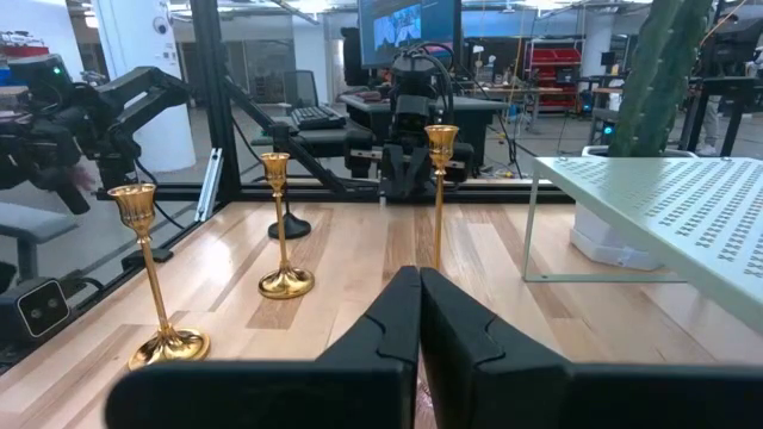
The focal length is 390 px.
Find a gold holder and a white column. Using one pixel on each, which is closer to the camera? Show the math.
Gold holder: at (175, 344), depth: about 35.7 cm
White column: at (311, 45), depth: about 417.0 cm
Depths: 35.7 < 417.0
Closer: gold holder
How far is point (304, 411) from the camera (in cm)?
3.6
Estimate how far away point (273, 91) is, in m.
4.271
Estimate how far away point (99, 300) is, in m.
0.437
